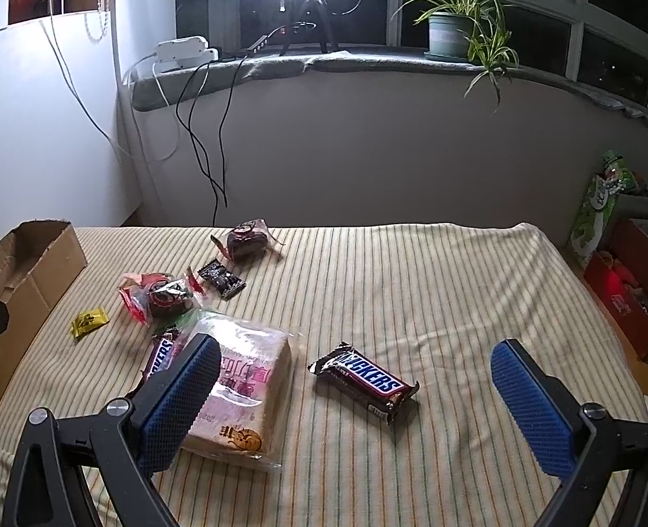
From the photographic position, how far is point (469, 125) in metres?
0.583

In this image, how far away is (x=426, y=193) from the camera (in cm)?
68.7

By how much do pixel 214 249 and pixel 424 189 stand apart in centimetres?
48.7

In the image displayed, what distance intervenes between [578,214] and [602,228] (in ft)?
0.356

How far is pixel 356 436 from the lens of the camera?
0.653 ft

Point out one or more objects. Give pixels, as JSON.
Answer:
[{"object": "clear bag", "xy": [245, 399]}, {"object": "box", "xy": [17, 293]}]

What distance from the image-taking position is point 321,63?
0.543 metres

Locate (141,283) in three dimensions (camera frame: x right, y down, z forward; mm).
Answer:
(-194, 23, 308)

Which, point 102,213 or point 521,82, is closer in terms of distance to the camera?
point 521,82

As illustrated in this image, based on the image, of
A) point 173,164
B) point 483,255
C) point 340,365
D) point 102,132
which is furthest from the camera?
point 173,164

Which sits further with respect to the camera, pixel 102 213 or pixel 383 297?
pixel 102 213

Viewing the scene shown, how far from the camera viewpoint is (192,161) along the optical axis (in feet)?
2.262

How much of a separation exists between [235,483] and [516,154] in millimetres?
755

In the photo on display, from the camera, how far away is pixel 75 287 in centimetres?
32.8

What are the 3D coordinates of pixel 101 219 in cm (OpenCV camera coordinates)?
(-51.4, -9.1, 62.0)

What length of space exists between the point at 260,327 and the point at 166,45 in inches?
28.26

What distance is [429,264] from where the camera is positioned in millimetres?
336

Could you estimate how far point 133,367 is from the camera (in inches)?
9.77
